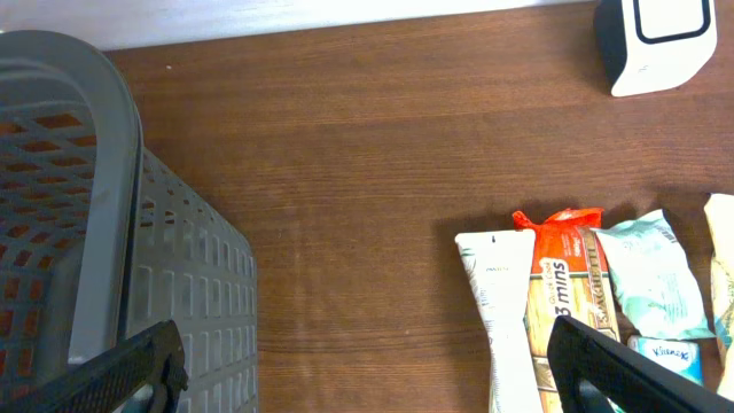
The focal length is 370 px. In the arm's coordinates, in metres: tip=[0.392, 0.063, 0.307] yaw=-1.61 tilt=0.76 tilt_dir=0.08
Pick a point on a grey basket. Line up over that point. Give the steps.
Grey basket: pixel (162, 267)
Where the gripper would land: (398, 325)
Gap right in the picture: about -0.126 m
Gap up in the picture: about 0.031 m
Picture right, in the arm's axes = (cos(yaw), sin(yaw)) = (cos(-1.61), sin(-1.61)) = (-0.039, -0.999)
Picture up, in the arm's axes = (-sin(yaw), cos(yaw)) = (0.999, -0.039)
Move = gap right * picture right + gap up * picture up = -0.126 * (-0.039, -0.999) + 0.031 * (0.999, -0.039) = (0.036, 0.125) m
Target = tip + move = (0.392, 0.063) + (0.036, 0.125) = (0.428, 0.188) m
Length of the move = sqrt(0.036^2 + 0.125^2) = 0.130 m
Lined up to begin with (within 0.02 m)? 0.130 >= 0.02, so no
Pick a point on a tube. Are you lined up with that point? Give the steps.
Tube: pixel (496, 252)
Where the gripper would land: (398, 325)
Gap right in the picture: about 0.099 m
Gap up in the picture: about 0.071 m
Picture right, in the arm's axes = (cos(yaw), sin(yaw)) = (cos(-1.61), sin(-1.61)) = (-0.039, -0.999)
Picture up, in the arm's axes = (-sin(yaw), cos(yaw)) = (0.999, -0.039)
Move = gap right * picture right + gap up * picture up = 0.099 * (-0.039, -0.999) + 0.071 * (0.999, -0.039) = (0.067, -0.102) m
Target = tip + move = (0.392, 0.063) + (0.067, -0.102) = (0.459, -0.039) m
Length of the move = sqrt(0.067^2 + (-0.102)^2) = 0.122 m
Lined up (within 0.02 m)? 0.122 >= 0.02, so no
